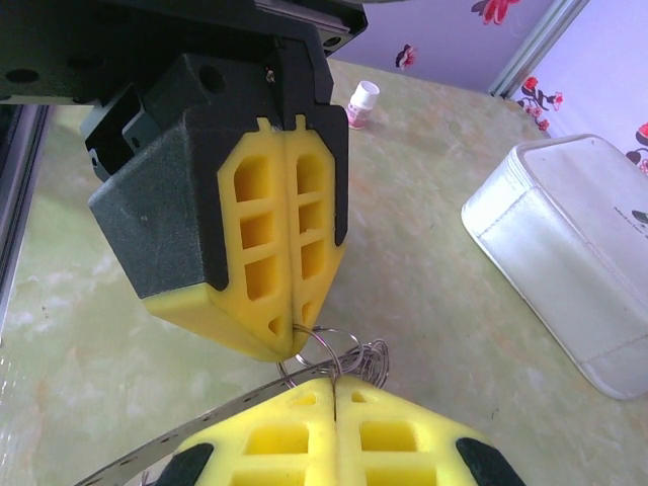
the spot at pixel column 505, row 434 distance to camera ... 30.6 cm
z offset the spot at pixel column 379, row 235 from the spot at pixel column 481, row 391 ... 6.7 cm
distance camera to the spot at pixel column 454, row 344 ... 34.1 cm
